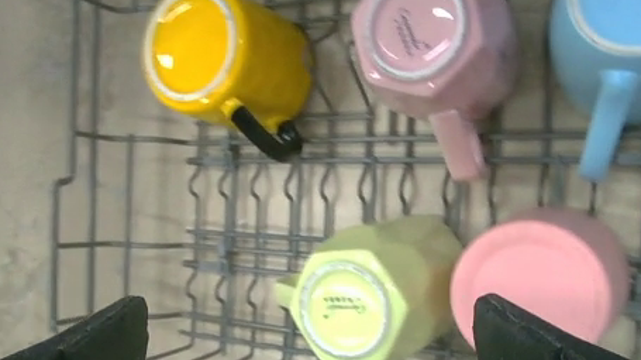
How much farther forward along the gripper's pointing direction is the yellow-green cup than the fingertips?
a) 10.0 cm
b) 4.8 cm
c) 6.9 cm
c)
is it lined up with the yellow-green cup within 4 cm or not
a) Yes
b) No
b)
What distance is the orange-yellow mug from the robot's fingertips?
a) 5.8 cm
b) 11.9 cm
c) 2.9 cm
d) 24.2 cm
d)
